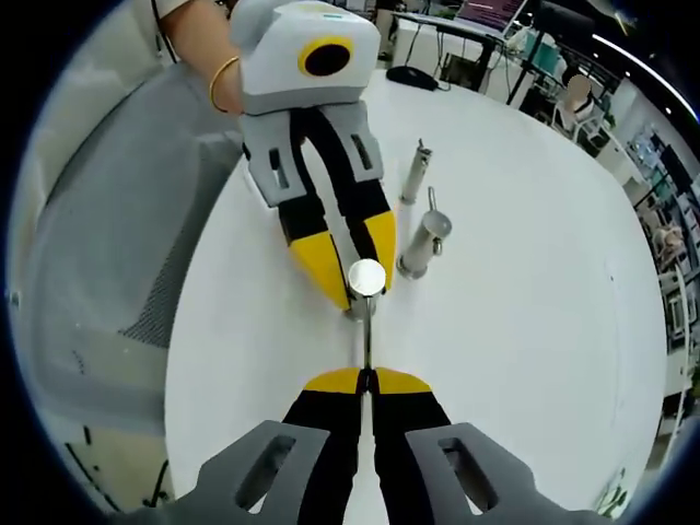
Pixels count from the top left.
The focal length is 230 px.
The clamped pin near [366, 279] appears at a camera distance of 11.2 centimetres.
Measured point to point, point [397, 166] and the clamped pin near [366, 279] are 17.7 centimetres apart.
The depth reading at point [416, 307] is 17.6 centimetres.
